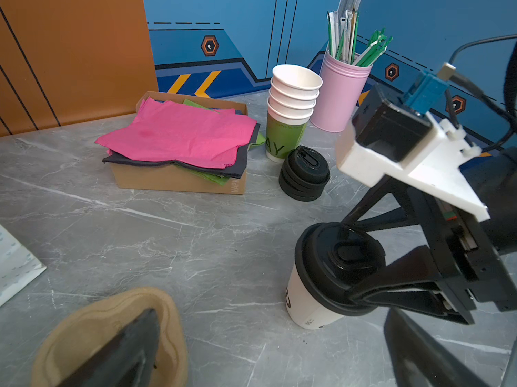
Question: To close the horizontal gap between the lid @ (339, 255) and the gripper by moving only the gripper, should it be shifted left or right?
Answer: Right.

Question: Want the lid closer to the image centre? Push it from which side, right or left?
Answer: Right.

